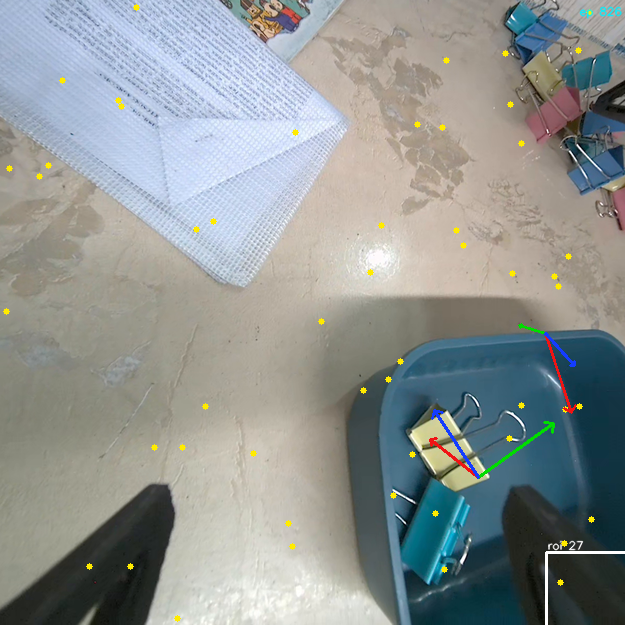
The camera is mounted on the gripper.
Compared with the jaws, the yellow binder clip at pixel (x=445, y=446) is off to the right.
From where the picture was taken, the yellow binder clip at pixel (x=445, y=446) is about 24 cm away.
